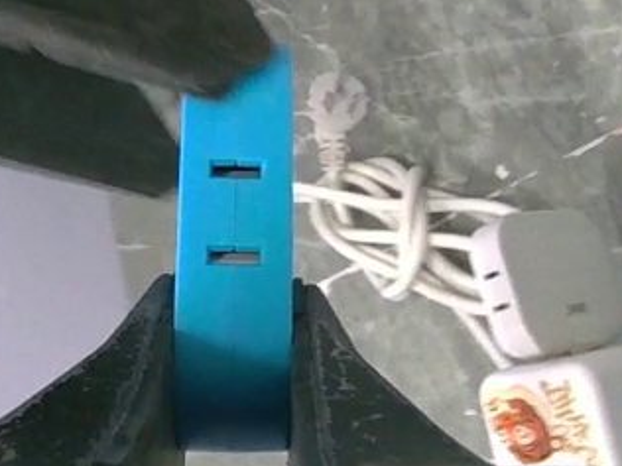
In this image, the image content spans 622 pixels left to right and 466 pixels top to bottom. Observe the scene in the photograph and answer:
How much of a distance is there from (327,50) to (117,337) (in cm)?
45.2

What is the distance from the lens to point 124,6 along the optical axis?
0.116 meters

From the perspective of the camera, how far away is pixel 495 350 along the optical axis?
1.378 feet

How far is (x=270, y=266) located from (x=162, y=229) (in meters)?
0.615

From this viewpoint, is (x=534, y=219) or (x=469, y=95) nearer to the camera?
(x=534, y=219)

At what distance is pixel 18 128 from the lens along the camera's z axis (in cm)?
20.3

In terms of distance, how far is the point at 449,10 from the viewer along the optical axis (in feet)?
1.492

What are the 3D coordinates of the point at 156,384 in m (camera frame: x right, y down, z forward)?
(-0.017, 0.017, 0.095)

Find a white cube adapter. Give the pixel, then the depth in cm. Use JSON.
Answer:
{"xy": [581, 411], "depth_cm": 29.4}

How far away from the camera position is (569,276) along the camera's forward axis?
13.44 inches

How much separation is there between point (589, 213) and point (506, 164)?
0.054m

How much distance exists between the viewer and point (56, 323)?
748 mm

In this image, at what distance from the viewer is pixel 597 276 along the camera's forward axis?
352mm

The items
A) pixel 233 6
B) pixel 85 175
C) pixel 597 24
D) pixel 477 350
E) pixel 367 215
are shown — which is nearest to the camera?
pixel 233 6

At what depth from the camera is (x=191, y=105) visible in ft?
0.404

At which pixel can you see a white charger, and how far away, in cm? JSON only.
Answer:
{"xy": [554, 276], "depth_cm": 33.6}

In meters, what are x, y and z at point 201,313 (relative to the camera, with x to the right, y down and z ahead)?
(-0.015, 0.011, 0.117)

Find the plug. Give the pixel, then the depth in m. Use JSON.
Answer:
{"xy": [235, 209], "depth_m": 0.121}

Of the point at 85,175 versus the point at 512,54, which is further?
the point at 512,54
